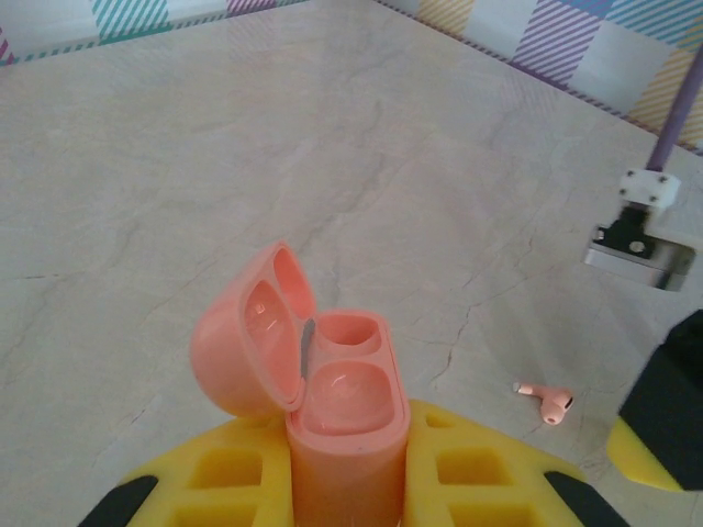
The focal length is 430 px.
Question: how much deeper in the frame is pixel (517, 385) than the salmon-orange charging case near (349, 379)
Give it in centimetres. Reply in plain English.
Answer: It's 17.1 cm farther away.

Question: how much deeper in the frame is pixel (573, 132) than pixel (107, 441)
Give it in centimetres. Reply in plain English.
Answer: It's 27.8 cm farther away.

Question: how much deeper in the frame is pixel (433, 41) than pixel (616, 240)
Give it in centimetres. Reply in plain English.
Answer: It's 38.4 cm farther away.

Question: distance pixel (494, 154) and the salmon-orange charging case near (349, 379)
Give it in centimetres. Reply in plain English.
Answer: I'd say 39.4 cm.

